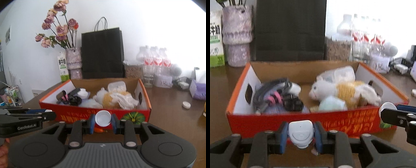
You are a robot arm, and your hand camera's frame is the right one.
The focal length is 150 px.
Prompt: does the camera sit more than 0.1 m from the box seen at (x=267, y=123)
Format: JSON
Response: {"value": true}

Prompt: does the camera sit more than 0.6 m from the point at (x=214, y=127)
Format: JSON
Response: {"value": false}

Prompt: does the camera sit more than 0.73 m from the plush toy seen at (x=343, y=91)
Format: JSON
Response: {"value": false}

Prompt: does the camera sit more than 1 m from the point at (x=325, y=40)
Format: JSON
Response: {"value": false}

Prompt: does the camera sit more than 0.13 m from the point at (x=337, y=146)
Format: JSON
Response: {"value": false}

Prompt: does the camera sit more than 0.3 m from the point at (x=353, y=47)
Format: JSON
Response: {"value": true}

